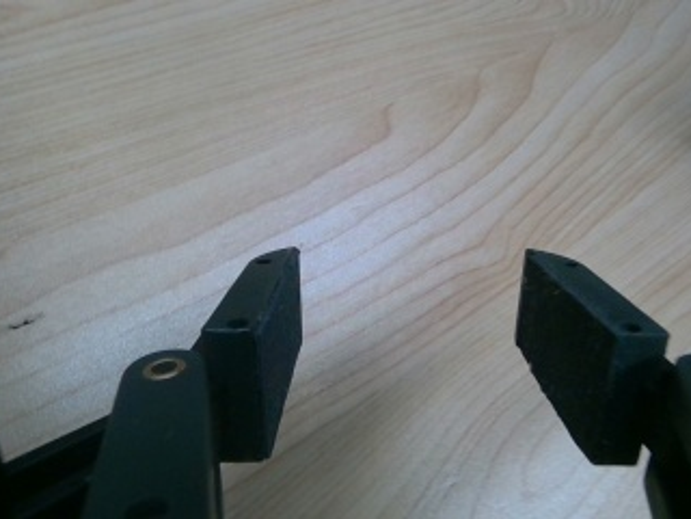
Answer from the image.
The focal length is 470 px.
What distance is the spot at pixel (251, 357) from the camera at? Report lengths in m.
0.072 metres

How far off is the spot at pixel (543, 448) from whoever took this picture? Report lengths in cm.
12.8 centimetres

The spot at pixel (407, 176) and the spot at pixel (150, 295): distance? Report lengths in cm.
9.2 centimetres

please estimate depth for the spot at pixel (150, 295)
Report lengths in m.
0.128 metres

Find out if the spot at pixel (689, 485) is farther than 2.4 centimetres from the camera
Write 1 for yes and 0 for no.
1

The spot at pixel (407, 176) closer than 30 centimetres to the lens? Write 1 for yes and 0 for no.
1

